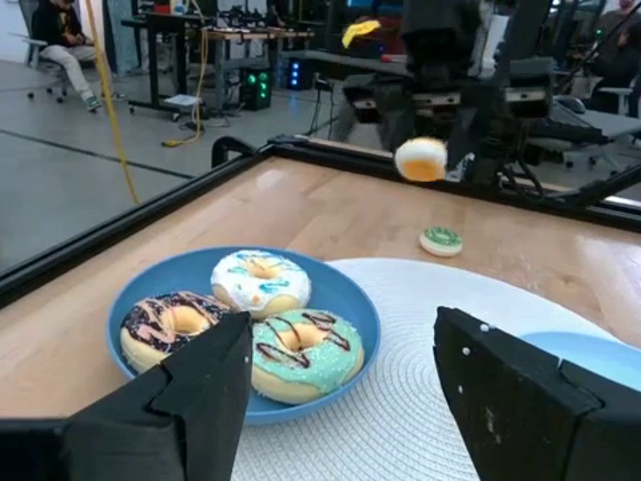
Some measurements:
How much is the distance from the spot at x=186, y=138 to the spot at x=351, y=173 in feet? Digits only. 12.4
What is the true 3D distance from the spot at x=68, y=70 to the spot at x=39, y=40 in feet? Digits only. 1.7
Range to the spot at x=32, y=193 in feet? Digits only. 9.0
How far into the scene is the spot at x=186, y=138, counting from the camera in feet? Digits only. 13.8
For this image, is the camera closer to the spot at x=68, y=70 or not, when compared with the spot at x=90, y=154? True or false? False
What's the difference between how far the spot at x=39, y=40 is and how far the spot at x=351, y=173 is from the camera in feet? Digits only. 12.9
